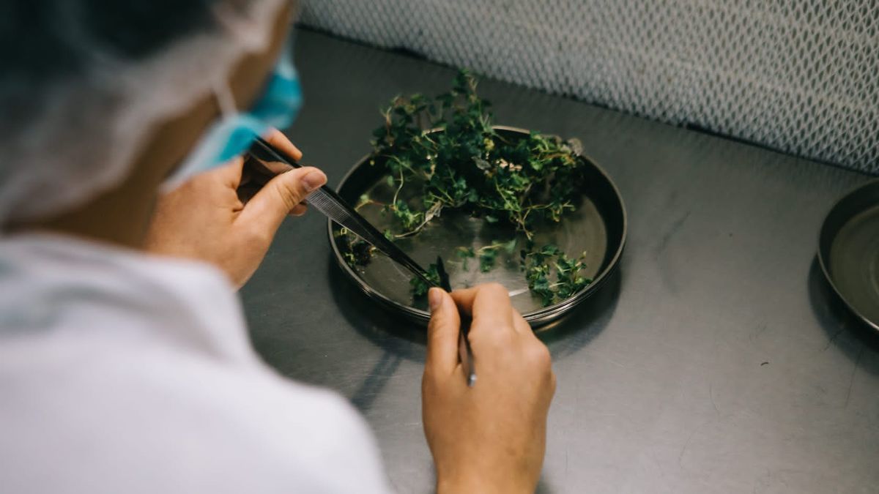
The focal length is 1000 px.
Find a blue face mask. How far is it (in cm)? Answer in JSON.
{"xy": [243, 123], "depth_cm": 53.2}
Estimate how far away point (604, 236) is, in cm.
79.0
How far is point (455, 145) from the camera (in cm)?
79.1
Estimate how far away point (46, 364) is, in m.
0.44
